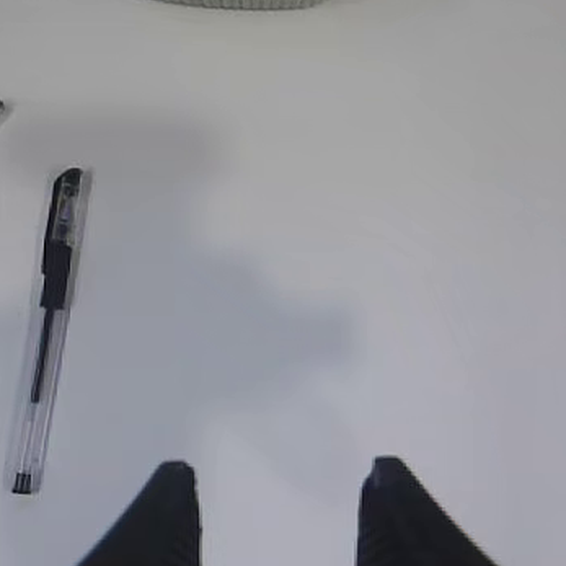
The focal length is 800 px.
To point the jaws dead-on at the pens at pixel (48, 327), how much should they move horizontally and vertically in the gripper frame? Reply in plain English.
In the gripper's own frame, pointing the fingers straight at the pens at pixel (48, 327) calls for a shift of 9.9 cm left and 8.2 cm down.

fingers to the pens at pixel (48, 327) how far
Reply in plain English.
From the end effector fingertips to the pens at pixel (48, 327) it is 26.6 cm.

